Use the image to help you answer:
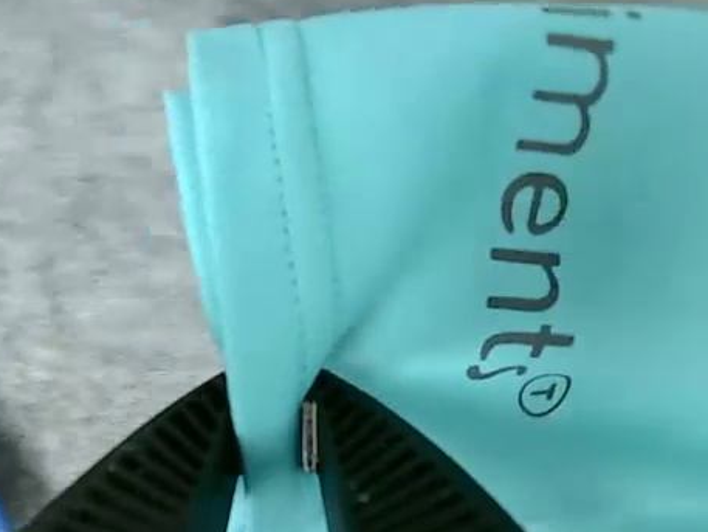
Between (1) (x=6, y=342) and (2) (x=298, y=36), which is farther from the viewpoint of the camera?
(1) (x=6, y=342)

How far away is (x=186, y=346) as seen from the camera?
0.157m

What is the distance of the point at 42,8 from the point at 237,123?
4.2 centimetres

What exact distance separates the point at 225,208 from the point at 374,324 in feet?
0.117

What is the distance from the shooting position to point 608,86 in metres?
0.119

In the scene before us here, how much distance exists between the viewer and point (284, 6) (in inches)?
4.92

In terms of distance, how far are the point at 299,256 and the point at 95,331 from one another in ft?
0.195

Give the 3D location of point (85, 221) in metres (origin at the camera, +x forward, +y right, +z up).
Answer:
(0.140, -0.055, 0.009)

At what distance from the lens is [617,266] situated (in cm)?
13.2

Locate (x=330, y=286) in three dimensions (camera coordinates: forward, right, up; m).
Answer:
(0.126, -0.004, -0.004)

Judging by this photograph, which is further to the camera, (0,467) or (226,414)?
(0,467)

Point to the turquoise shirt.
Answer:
(481,261)

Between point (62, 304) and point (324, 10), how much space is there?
0.082 metres

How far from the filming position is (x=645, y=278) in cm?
13.3

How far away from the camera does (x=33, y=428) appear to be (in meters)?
0.165

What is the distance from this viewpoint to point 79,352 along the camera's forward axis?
6.12 inches

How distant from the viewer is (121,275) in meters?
0.147

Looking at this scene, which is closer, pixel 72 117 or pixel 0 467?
pixel 72 117
